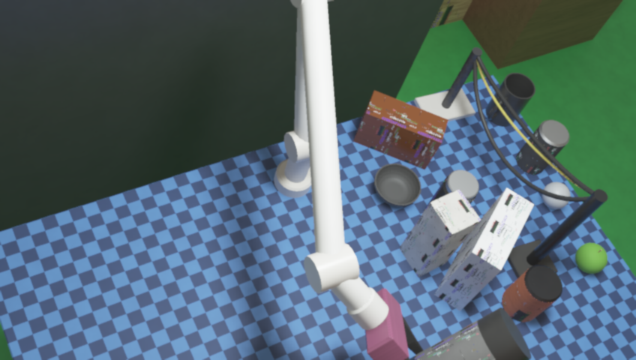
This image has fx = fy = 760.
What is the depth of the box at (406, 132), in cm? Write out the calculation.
True span ≈ 16.2 cm
Edges: (363, 115), (439, 146)
Span in the image = √((439 - 363)² + (146 - 115)²) = 82 px
Depth = focal length · true span / span in the image = 760 · 16.2 / 82 = 150.1 cm
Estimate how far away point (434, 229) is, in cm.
134.9
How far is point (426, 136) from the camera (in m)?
1.507
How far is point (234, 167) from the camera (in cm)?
150.3
